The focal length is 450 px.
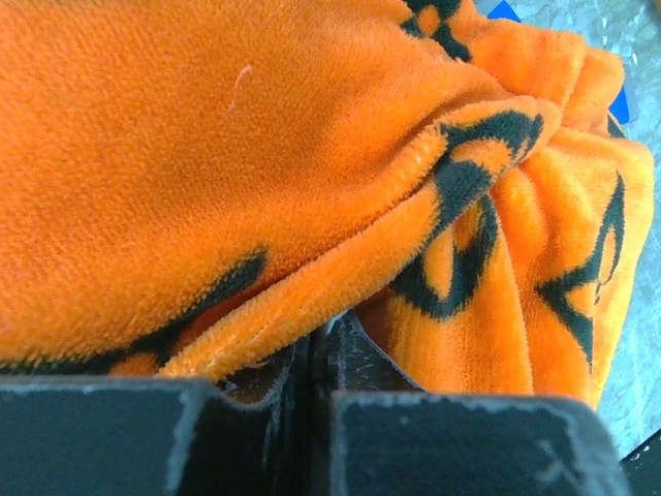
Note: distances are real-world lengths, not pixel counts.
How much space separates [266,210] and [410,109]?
0.052 metres

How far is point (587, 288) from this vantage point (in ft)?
0.489

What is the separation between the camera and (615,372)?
34.6 centimetres

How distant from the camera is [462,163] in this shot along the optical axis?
0.111 meters

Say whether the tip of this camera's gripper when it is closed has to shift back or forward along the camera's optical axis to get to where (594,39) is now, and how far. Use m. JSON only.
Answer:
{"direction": "forward", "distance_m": 0.196}

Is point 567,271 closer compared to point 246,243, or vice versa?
point 246,243

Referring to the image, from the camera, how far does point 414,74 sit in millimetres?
129

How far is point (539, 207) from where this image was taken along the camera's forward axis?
0.150 meters

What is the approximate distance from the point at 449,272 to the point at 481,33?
101 mm

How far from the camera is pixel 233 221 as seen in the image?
0.098m

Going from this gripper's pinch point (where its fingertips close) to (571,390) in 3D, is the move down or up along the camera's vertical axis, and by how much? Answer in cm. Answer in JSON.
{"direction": "down", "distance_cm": 2.9}

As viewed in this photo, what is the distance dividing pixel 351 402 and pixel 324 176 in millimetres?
83

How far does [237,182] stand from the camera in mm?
102

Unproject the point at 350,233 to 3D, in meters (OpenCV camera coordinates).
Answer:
(0.005, -0.003, 0.103)

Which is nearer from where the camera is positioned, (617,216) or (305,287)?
(305,287)

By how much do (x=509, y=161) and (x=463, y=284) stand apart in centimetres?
3.7

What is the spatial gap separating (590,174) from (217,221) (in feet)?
0.430

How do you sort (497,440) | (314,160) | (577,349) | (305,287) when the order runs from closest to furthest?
(497,440), (305,287), (314,160), (577,349)

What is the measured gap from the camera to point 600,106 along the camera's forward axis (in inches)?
6.84

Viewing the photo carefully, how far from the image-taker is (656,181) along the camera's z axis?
35.7 cm

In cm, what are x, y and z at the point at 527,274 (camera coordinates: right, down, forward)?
(6.8, 0.9, 15.2)

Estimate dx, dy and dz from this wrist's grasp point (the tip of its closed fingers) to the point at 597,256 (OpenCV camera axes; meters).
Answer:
(0.094, -0.015, 0.001)

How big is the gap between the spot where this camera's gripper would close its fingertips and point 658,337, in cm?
34.6

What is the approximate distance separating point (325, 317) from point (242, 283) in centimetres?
2.0

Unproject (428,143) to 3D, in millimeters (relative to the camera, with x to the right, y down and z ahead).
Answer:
(25, -26, 112)

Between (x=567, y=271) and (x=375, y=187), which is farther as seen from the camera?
(x=567, y=271)

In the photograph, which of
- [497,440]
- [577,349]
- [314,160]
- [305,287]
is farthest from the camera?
[577,349]
